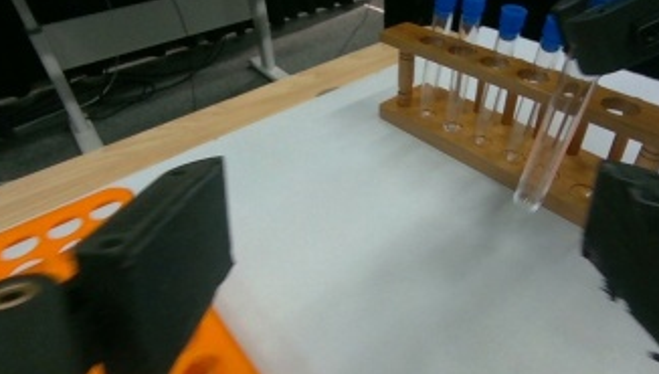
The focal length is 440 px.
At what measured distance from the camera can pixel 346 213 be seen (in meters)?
0.323

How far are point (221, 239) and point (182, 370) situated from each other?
0.406 ft

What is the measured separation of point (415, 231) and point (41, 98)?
81.08 inches

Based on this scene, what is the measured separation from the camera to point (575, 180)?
30.7cm

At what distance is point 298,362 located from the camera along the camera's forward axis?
239mm

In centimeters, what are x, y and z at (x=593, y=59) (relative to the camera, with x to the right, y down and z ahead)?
(9.3, -4.5, 14.4)

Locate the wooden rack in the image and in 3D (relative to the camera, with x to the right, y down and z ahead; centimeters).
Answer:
(643,122), at (18.2, -3.7, 23.7)

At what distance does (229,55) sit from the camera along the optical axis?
6.941 ft

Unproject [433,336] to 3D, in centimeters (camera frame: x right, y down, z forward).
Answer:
(5.8, 8.3, 24.3)

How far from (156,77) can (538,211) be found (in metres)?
1.966

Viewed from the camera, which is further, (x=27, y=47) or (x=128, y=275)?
(x=27, y=47)

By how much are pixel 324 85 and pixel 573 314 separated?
14.56 inches

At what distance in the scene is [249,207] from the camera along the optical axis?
0.337m

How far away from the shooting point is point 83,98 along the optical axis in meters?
1.843

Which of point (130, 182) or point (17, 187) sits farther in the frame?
point (17, 187)

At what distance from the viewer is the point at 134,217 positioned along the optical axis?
7.5 cm

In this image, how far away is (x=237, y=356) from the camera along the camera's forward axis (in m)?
0.195

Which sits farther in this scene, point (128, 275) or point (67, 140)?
point (67, 140)
